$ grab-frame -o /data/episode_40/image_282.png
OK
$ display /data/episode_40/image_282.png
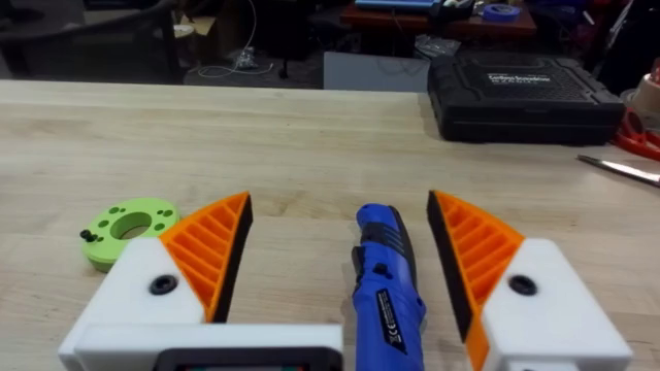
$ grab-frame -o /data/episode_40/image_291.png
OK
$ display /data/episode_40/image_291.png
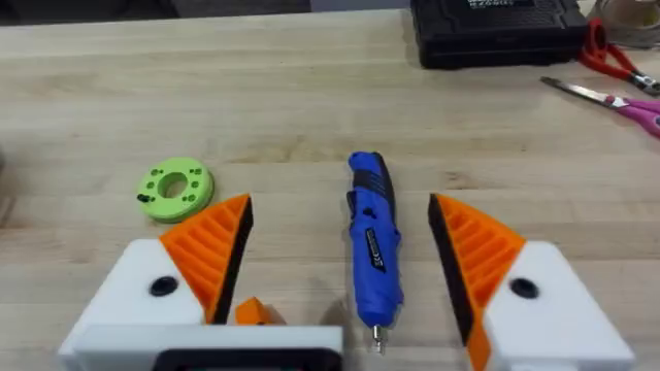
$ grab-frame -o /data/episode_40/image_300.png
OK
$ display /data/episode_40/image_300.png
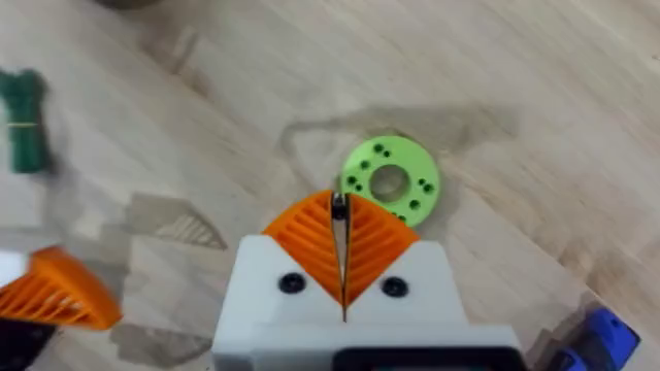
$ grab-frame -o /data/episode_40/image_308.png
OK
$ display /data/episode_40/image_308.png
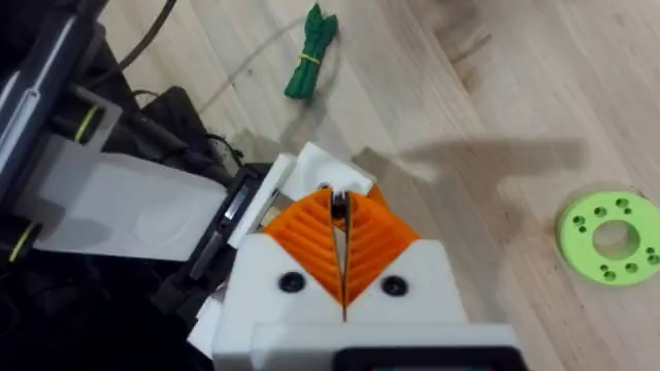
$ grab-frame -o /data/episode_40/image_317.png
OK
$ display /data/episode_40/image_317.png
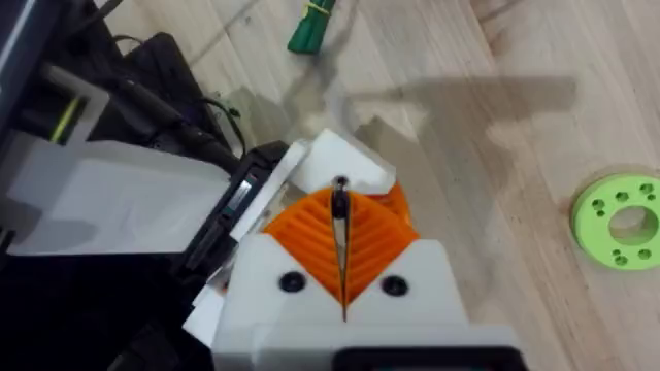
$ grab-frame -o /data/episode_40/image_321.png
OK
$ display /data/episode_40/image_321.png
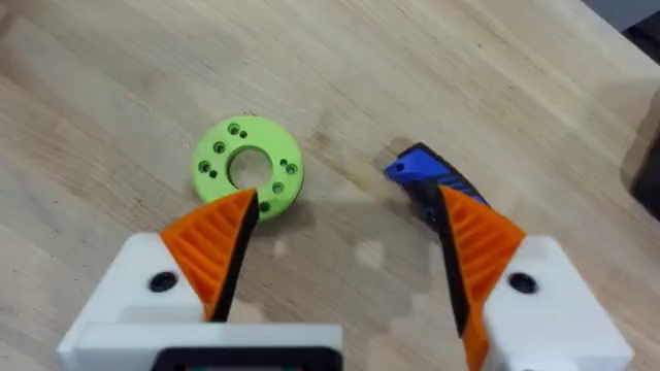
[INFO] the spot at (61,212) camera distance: 297 mm.
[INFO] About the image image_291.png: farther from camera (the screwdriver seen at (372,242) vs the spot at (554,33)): The spot at (554,33).
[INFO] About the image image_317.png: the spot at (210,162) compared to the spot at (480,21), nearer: The spot at (210,162).
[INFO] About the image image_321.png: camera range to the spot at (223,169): 303 mm.
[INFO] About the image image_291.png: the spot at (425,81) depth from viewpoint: 560 mm.
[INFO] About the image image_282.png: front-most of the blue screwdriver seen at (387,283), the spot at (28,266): The blue screwdriver seen at (387,283).
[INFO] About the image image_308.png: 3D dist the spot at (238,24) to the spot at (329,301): 405 mm.
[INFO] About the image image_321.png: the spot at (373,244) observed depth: 341 mm.
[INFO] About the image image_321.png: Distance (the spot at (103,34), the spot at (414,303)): 357 mm.
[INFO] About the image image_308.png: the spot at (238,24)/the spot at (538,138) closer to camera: The spot at (538,138).
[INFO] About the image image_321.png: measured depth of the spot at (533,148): 382 mm.
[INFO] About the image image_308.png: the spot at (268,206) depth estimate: 252 mm.
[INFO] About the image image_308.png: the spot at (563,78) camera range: 363 mm.
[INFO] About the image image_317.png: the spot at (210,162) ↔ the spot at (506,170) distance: 278 mm.
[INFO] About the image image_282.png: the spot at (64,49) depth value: 989 mm.
